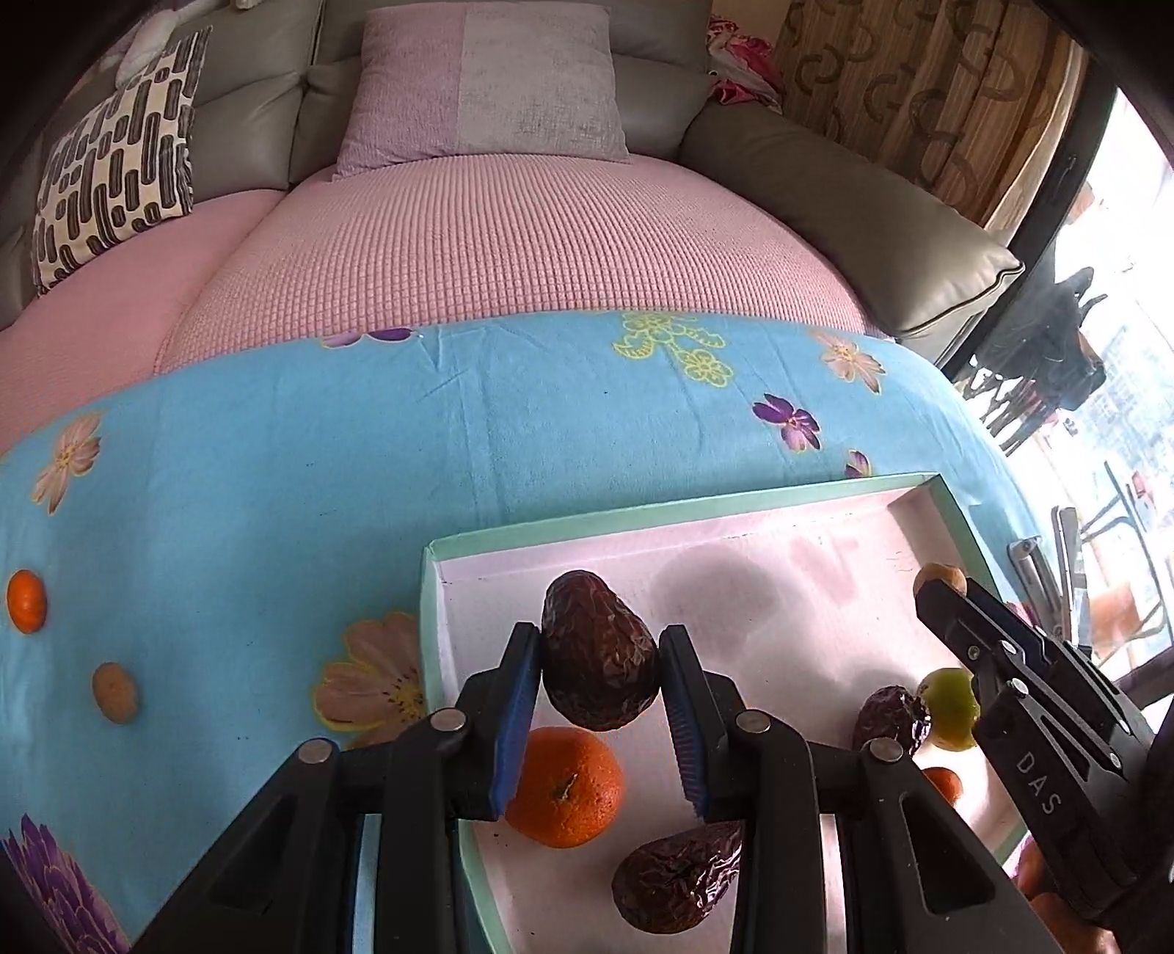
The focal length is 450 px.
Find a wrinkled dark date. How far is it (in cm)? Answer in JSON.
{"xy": [599, 649], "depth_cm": 10.5}
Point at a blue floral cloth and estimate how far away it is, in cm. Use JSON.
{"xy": [293, 456], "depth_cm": 17.8}
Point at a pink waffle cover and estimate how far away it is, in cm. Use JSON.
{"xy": [513, 235], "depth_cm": 31.2}
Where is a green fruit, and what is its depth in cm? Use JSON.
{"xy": [950, 708], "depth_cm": 14.1}
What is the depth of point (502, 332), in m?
0.247
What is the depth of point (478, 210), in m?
0.327
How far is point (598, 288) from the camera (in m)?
0.304
